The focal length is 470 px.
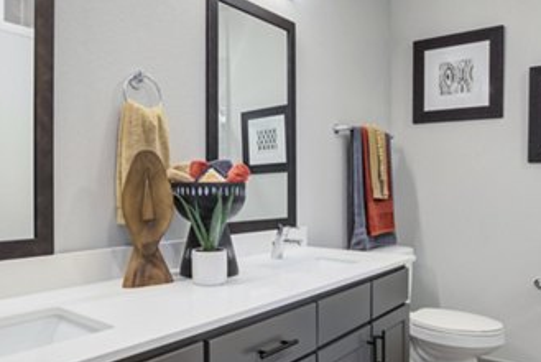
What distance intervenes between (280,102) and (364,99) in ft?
2.87

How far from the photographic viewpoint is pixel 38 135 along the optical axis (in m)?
1.24

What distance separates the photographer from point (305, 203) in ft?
7.66

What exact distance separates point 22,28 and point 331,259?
4.66ft

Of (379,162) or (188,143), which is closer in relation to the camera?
(188,143)

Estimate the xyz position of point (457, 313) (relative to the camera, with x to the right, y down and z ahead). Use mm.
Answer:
(979, 698, 2527)

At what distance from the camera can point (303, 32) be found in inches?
91.9

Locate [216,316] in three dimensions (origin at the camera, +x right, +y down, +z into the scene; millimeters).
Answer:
(-124, 304, 1041)

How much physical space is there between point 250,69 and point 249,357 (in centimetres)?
124

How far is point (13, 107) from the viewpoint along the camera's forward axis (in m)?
1.21

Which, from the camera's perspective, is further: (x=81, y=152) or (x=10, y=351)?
(x=81, y=152)

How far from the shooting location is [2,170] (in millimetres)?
1189

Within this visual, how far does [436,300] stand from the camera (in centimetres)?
299

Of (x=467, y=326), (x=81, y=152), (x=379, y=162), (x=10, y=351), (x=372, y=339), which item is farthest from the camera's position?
(x=379, y=162)

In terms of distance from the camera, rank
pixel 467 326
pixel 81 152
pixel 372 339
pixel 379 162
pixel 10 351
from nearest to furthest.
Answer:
pixel 10 351
pixel 81 152
pixel 372 339
pixel 467 326
pixel 379 162

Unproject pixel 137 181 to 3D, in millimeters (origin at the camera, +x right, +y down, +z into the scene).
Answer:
(-383, 3, 1314)

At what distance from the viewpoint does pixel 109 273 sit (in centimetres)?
139

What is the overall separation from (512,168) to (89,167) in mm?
2346

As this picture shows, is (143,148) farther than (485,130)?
No

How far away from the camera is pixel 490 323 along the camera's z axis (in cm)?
235

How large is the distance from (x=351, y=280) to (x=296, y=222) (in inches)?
29.2

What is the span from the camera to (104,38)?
55.9 inches

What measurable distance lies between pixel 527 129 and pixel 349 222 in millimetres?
1113
